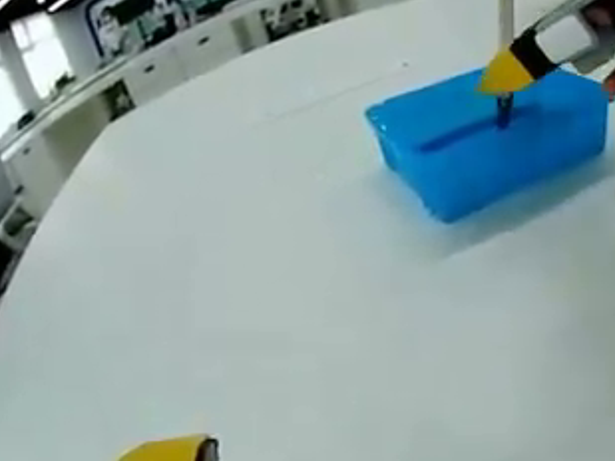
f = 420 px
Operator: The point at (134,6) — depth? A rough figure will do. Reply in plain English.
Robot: It's roughly 470 cm from the lens.
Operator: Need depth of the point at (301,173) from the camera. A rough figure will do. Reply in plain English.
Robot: The point at (301,173) sits about 40 cm away.
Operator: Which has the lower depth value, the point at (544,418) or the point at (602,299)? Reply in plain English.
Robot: That's the point at (544,418).
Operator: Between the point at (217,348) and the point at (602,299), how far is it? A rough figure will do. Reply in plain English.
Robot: 23 cm
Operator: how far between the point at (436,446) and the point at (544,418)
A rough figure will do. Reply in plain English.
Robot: I'd say 5 cm.
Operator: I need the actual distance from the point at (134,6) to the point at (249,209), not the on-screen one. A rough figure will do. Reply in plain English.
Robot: approx 572 cm
